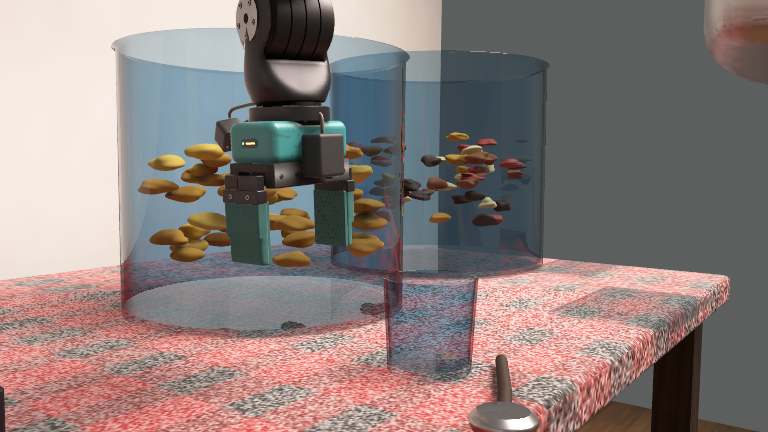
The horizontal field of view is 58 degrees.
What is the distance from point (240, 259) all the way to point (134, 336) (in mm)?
282

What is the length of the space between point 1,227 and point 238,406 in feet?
2.840

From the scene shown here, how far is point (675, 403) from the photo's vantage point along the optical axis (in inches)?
48.45

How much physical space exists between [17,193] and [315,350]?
79.0cm

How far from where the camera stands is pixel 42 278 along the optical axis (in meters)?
1.144

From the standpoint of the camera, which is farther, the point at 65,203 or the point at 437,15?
the point at 437,15

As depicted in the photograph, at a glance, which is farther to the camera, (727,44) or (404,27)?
(404,27)

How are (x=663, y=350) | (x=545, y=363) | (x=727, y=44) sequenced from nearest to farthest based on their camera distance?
(x=727, y=44) → (x=545, y=363) → (x=663, y=350)

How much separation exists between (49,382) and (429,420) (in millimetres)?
342

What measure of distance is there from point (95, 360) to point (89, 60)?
831 mm

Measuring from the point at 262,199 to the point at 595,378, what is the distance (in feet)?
1.202

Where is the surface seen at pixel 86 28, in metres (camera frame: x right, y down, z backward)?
(-0.568, -0.358, -1.320)

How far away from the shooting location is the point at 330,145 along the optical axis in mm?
570

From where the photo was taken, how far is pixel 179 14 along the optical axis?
1490 millimetres

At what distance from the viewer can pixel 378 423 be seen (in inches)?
20.74

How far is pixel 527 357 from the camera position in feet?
2.331

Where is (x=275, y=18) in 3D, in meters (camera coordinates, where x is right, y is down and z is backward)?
(-0.086, -0.156, -0.546)

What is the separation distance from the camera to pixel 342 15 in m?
1.931

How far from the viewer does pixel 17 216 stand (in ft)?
4.047

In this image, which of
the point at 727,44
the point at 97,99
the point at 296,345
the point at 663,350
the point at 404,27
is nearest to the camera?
the point at 727,44

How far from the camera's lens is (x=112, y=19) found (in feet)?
4.471

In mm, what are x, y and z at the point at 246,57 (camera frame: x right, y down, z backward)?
(-113, -131, -570)
